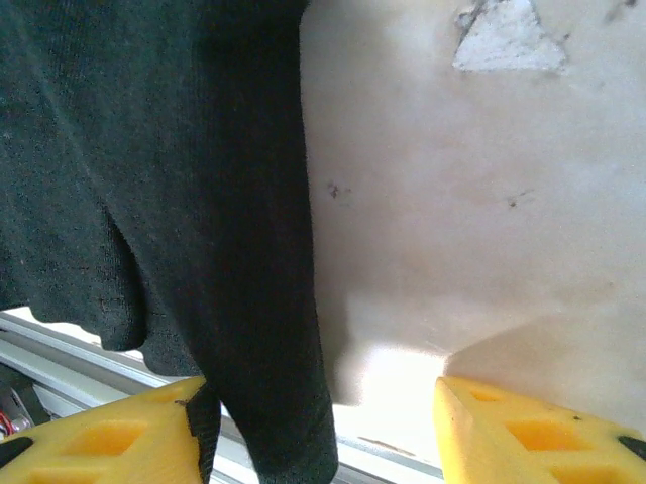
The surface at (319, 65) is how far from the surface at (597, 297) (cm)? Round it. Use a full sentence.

The surface at (319, 65) lies at a distance from the surface at (597, 297) of about 7 cm.

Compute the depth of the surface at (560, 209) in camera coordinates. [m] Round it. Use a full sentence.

The depth of the surface at (560, 209) is 0.07 m.

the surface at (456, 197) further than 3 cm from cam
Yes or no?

yes

